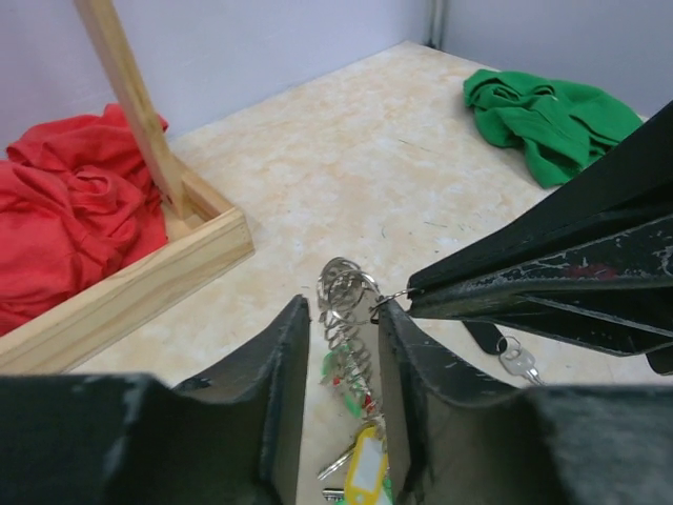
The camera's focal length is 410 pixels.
Input: Tell me the distance from the camera to the yellow tag at (368, 467). Reply in plain English.
Output: That's 26.4 centimetres.
Input: need to line the fingers up with the yellow tag at (368, 467), which way, left or right? Reply in plain English.
Output: Pretty sure it's right.
